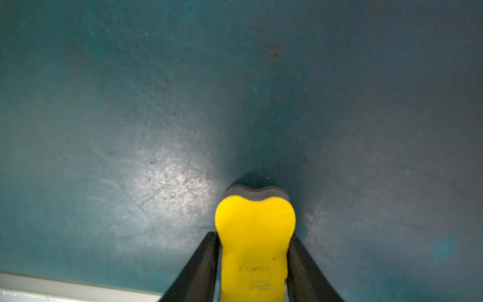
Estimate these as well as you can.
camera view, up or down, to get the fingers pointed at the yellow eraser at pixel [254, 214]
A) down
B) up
B) up
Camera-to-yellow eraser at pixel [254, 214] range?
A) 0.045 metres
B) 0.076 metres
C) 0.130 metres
B) 0.076 metres
